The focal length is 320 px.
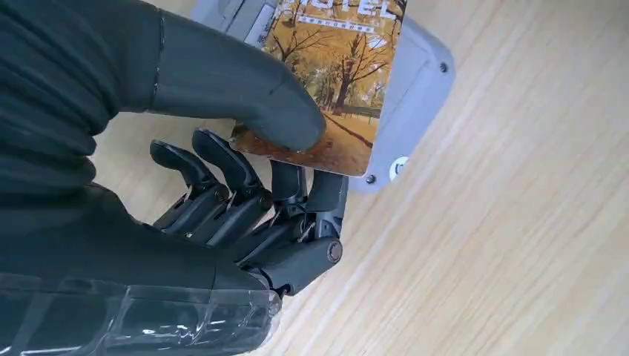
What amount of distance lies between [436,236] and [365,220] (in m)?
0.043

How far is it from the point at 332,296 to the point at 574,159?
0.516 feet

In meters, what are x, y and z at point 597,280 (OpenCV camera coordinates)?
(0.170, 0.060, 0.191)

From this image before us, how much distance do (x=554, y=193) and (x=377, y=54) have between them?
0.141 meters

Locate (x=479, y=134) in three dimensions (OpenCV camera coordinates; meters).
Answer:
(0.089, -0.025, 0.172)

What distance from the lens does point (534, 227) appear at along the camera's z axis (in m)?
0.184

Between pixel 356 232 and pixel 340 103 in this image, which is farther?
pixel 356 232

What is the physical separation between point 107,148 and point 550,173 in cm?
24.2

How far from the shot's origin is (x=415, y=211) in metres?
0.175

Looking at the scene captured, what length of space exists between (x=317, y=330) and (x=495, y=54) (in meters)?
0.179

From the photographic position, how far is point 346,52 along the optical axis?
0.120 m

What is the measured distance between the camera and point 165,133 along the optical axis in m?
0.167

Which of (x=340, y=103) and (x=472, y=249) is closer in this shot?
(x=340, y=103)

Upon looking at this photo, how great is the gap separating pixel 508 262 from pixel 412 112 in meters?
0.111

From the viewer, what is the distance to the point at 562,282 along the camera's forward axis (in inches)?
7.47

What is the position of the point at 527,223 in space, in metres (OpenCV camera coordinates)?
(0.123, 0.025, 0.183)

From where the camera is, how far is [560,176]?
18.1cm

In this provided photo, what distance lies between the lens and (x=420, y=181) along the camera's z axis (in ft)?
0.565

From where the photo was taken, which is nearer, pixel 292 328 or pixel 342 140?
pixel 342 140

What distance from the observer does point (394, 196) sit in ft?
0.566

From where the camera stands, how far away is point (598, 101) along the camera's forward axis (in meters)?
0.176
